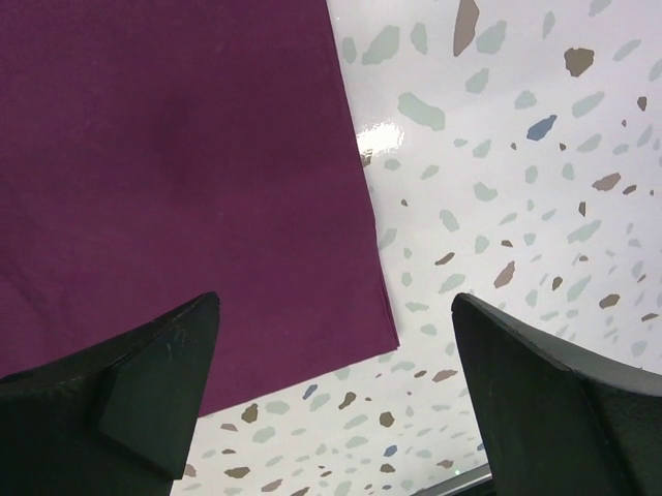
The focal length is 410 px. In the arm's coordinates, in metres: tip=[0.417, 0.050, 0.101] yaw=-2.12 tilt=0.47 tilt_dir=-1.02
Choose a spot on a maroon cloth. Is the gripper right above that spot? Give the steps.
Maroon cloth: pixel (180, 160)
Going straight down, the gripper lands at: (301, 218)
Error right in the image ≈ -0.058 m
Error up in the image ≈ 0.035 m
Image right, in the arm's axes = (cos(yaw), sin(yaw)) = (cos(-2.12), sin(-2.12)) = (-0.522, -0.853)
Image up, in the arm's axes = (-sin(yaw), cos(yaw)) = (0.853, -0.522)
Move = error right * image right + error up * image up = -0.058 * (-0.522, -0.853) + 0.035 * (0.853, -0.522) = (0.060, 0.031) m
New position = tip + move = (0.417, 0.050) + (0.060, 0.031) = (0.477, 0.081) m
Length of the move = sqrt(0.060^2 + 0.031^2) = 0.068 m
Lined up (within 0.02 m)? 0.068 >= 0.02, so no
